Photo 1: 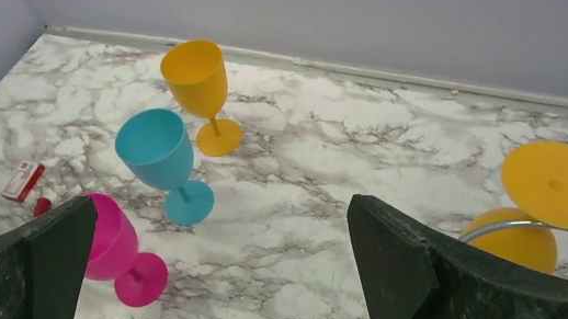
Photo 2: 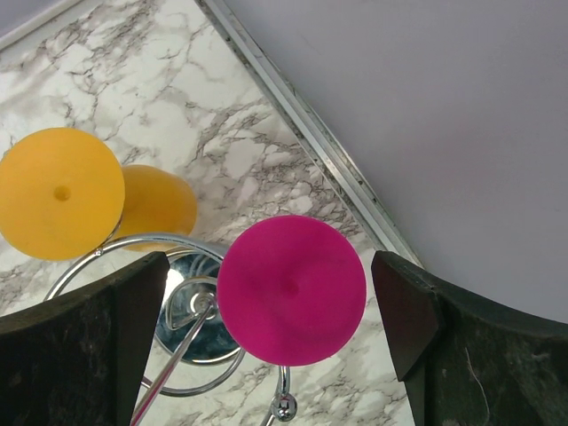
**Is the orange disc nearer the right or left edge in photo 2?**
left

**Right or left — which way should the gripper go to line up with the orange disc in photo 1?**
right

